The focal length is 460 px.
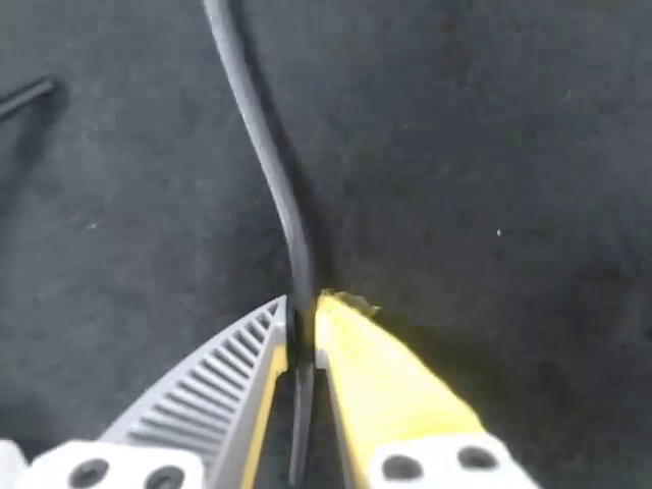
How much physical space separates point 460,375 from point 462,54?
8.8 cm

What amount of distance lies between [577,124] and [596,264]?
0.04m

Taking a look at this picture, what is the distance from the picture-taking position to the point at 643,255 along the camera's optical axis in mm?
128

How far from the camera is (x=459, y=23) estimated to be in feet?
0.39

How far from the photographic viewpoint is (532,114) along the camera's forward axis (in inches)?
4.85

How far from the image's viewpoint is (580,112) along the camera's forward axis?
0.403 feet

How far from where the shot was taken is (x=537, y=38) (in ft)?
0.39

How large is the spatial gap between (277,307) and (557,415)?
8.8cm

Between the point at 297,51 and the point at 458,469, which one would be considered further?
the point at 297,51

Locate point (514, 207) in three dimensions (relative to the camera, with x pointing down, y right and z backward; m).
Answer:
(-0.008, 0.055, -0.127)

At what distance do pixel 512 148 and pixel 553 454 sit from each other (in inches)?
3.56

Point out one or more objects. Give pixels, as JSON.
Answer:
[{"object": "thin black cable", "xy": [273, 173]}]

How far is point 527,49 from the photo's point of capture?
12.0 cm

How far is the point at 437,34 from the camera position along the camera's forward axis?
4.71 inches

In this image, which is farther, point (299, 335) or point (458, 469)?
point (299, 335)

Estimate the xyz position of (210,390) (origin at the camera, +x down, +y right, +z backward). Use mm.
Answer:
(30, -21, -91)

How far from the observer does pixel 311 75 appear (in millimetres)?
124
